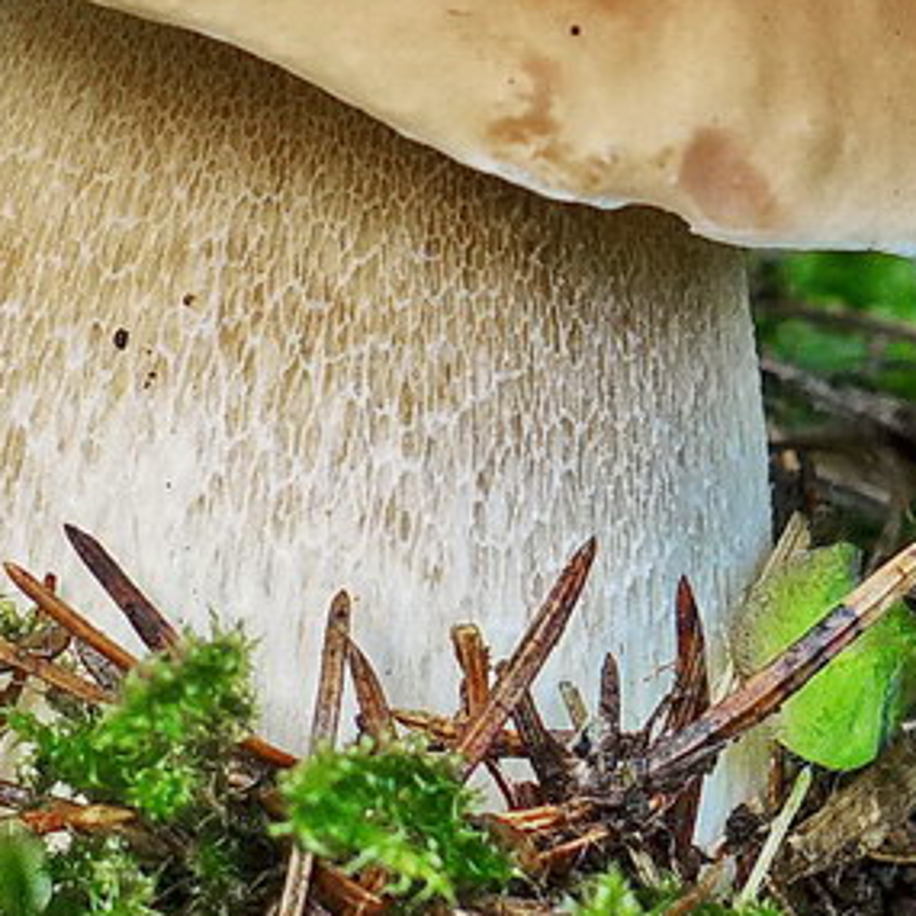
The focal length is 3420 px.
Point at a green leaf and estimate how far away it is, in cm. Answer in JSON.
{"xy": [850, 676], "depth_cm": 26.1}
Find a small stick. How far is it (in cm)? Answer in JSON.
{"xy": [300, 856], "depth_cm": 24.8}
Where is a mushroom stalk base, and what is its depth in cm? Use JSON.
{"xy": [287, 371], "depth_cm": 25.5}
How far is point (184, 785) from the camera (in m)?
0.239
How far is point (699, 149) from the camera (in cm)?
23.2
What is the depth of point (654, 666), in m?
0.263
